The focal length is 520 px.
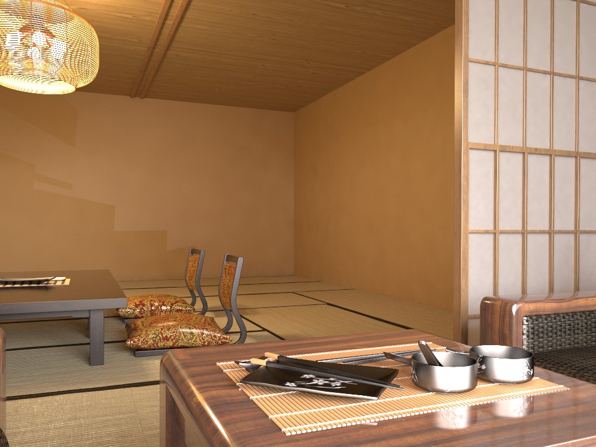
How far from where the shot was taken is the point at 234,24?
4509mm

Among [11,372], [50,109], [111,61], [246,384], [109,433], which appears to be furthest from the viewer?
[50,109]

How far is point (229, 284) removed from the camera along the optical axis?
3.27m

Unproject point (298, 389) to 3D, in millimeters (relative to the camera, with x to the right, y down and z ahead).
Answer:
(0, 189, 625)

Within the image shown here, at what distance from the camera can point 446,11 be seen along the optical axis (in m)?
4.23

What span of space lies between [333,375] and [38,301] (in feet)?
7.39

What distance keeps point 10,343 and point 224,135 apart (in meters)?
4.85

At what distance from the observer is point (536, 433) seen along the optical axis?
53 cm

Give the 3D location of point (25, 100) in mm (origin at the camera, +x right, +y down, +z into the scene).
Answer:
(-3436, -1674, 6503)

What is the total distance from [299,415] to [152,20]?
4534mm

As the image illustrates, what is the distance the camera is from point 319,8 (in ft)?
13.7

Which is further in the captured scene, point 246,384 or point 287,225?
point 287,225

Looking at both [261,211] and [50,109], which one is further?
[261,211]

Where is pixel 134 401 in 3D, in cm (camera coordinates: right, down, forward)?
(-67, 69, 212)

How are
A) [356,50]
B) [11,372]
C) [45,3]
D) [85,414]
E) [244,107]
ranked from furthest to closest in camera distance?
[244,107] > [356,50] > [45,3] > [11,372] > [85,414]

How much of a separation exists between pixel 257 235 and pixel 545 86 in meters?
4.97

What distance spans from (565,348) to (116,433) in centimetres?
146

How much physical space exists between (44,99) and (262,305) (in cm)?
417

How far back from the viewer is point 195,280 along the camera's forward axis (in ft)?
13.3

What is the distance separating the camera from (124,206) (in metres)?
6.97

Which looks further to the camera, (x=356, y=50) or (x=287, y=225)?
(x=287, y=225)

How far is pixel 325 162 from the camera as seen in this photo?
22.6ft

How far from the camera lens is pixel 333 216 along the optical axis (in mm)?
6676
